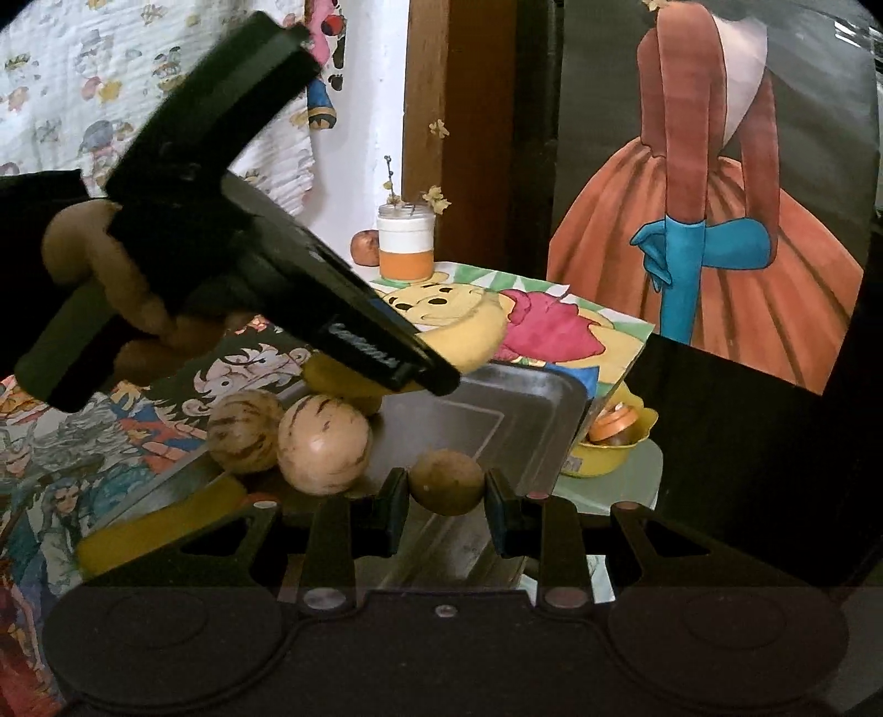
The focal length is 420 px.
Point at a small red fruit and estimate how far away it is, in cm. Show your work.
Location: (366, 247)
Endpoints: (364, 230), (364, 266)
Apparent size = 266 − 230 = 36 px
True size ≈ 5.8 cm
Distance from the camera = focal length × true size / apparent size = 420 × 5.8 / 36 = 67.7 cm
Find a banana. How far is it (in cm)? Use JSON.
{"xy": [480, 336], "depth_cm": 23.5}
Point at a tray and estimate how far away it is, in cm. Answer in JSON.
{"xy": [529, 408], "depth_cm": 28.1}
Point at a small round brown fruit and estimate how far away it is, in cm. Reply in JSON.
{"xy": [447, 480], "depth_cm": 13.5}
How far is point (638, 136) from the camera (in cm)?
55.4
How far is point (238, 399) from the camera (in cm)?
21.6
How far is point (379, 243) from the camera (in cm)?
56.9
